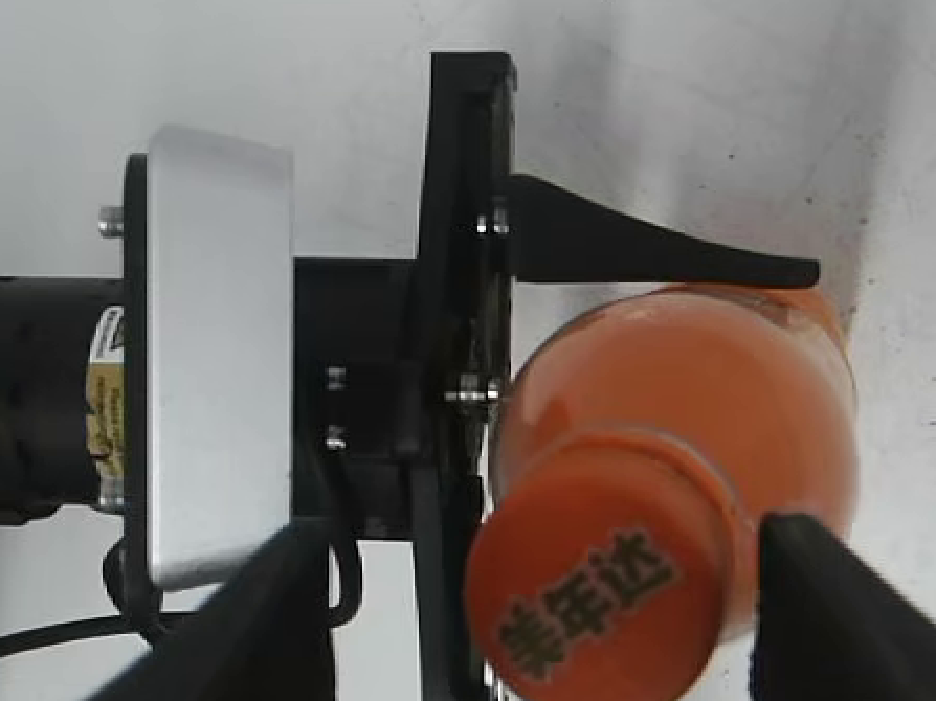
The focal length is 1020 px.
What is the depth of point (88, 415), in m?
0.226
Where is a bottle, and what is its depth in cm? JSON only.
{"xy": [683, 413], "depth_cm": 14.9}
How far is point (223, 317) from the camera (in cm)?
16.1
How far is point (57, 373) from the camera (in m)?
0.227
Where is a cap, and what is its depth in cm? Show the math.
Pixel: (599, 563)
Edges: (505, 682), (699, 488)
Size in pixels = √((699 − 505)² + (682 − 488)²) = 274 px
True size ≈ 3.1 cm
Depth = focal length × true size ÷ size in pixels = 1020 × 3.1 ÷ 274 = 11.5 cm
